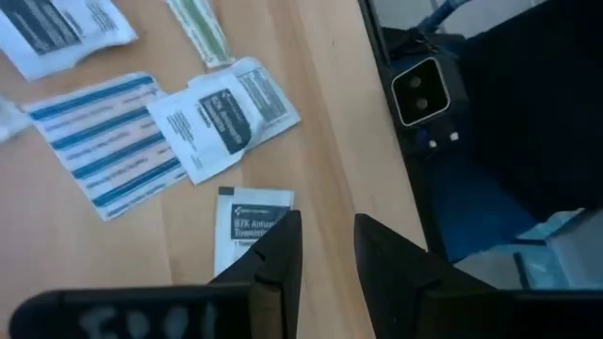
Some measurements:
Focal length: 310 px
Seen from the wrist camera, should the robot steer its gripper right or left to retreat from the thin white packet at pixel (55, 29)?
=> right
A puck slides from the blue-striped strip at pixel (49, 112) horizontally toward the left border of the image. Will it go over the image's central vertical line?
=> no
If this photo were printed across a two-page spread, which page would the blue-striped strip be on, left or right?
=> left
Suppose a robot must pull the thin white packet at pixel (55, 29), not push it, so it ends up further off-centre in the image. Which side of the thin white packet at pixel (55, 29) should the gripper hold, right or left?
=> left
